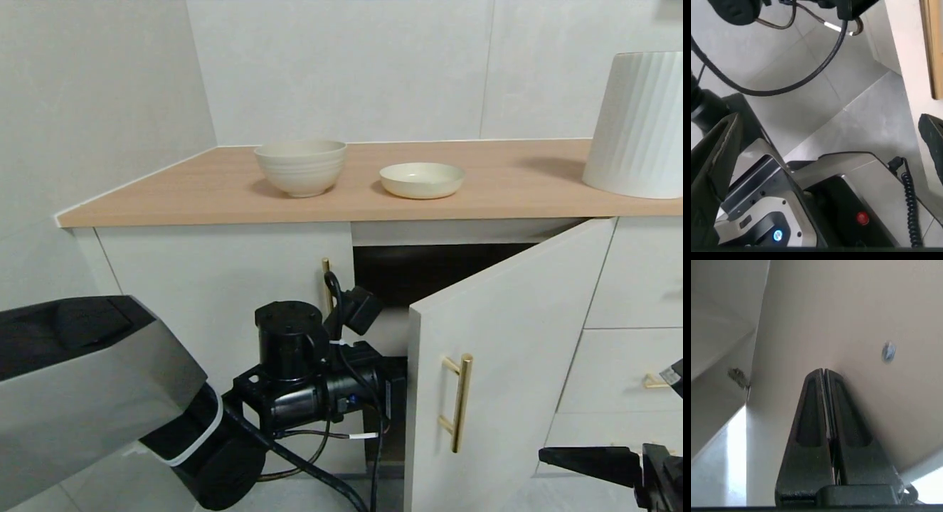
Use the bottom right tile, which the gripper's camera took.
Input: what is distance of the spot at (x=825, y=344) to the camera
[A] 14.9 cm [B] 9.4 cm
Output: A
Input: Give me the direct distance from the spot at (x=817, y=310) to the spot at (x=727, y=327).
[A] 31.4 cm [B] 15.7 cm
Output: A
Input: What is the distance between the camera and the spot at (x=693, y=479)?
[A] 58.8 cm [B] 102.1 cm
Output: A
